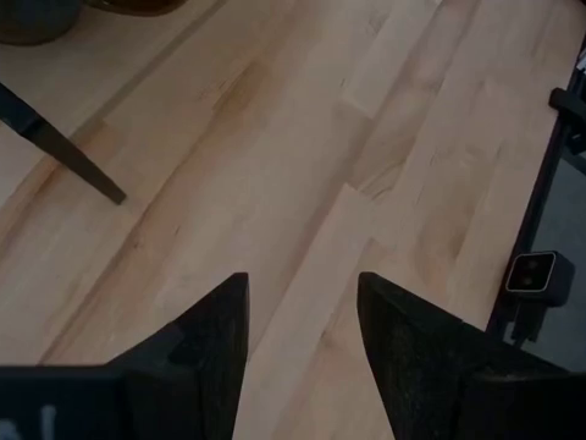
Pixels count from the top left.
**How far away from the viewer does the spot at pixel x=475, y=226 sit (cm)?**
about 42.6 cm

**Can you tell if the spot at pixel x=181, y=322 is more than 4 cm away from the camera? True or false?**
true

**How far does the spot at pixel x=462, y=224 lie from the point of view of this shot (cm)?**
about 42.1 cm

